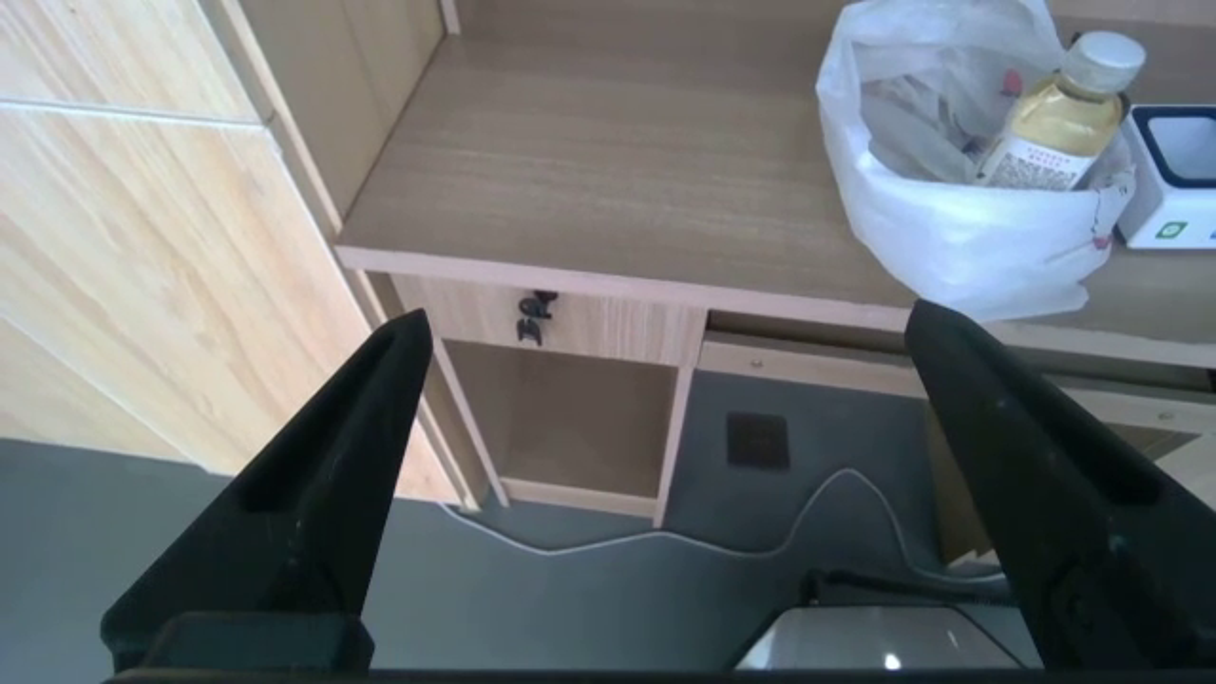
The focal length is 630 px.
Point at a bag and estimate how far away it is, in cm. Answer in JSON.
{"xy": [994, 249], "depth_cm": 40.0}
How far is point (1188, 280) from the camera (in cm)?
50.9
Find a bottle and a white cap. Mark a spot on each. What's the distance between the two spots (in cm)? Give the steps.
Bottle: pixel (1061, 124), depth ~ 40.2 cm
White cap: pixel (1104, 59), depth ~ 37.5 cm
Difference across the image ~ 2.9 cm
Depth difference = 40.2 - 37.5 = 2.7 cm
Total distance = sqrt(difference across the image**2 + depth difference**2) = sqrt(2.9**2 + 2.7**2) = 4.0 cm
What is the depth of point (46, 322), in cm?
71.8
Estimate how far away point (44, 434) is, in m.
1.084
